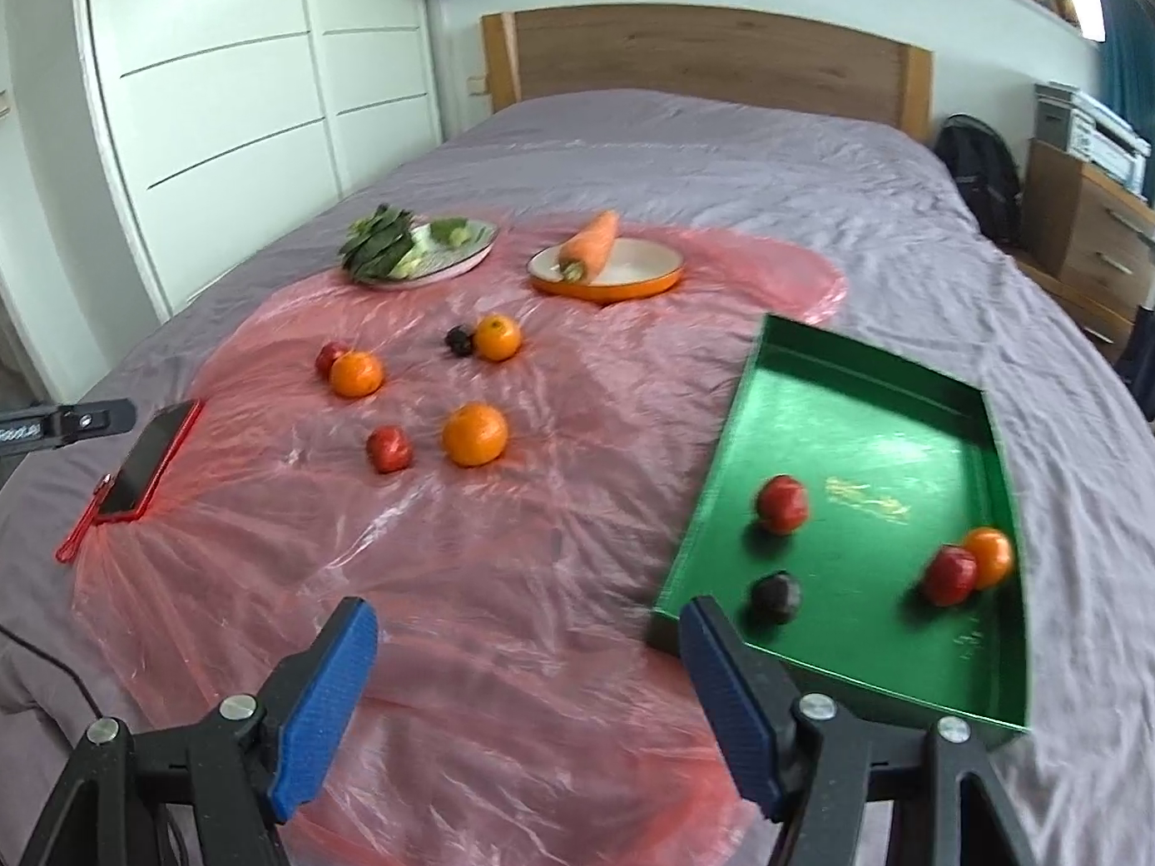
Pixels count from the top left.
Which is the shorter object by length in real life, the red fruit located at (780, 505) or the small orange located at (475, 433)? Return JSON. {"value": "red fruit"}
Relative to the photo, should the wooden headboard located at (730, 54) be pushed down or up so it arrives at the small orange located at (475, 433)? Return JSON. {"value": "down"}
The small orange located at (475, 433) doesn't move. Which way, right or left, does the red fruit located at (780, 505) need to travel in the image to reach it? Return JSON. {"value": "left"}
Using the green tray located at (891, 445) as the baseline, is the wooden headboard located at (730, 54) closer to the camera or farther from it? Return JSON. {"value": "farther"}
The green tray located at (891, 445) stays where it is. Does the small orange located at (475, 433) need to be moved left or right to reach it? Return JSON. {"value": "right"}
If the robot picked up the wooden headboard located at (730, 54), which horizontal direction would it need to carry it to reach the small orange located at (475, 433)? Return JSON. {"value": "left"}
